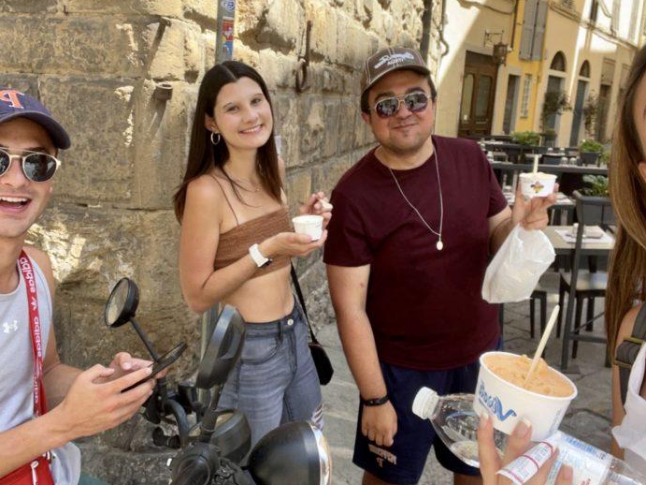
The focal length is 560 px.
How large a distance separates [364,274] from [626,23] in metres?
26.9

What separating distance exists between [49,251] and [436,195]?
163cm

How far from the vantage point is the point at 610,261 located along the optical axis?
1671 millimetres

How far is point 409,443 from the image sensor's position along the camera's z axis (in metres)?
2.32

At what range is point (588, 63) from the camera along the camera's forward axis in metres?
21.6

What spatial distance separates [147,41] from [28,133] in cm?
88

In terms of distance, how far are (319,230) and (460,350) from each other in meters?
0.80

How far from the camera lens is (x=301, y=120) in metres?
3.85

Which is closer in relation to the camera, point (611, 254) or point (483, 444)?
point (483, 444)

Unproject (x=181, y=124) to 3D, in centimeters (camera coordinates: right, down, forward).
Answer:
(-59, -49, 231)

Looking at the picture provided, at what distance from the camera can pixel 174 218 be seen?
2388 mm

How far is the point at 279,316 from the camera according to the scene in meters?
2.22

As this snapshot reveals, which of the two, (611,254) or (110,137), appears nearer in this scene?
(611,254)

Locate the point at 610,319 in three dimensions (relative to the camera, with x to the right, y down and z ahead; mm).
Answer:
(798, 214, 1603)

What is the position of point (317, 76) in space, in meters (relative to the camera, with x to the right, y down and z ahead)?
(-0.04, -1.22, 4.11)

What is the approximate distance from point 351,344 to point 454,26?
12270 mm

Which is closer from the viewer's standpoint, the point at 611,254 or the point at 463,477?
the point at 611,254

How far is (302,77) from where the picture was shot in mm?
3759

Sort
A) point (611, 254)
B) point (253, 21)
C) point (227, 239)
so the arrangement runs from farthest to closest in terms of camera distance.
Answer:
1. point (253, 21)
2. point (227, 239)
3. point (611, 254)

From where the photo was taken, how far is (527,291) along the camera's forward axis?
218 cm

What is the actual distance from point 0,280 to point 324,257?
4.00 feet

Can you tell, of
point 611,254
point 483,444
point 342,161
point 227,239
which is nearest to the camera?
point 483,444

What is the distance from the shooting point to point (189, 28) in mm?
2281
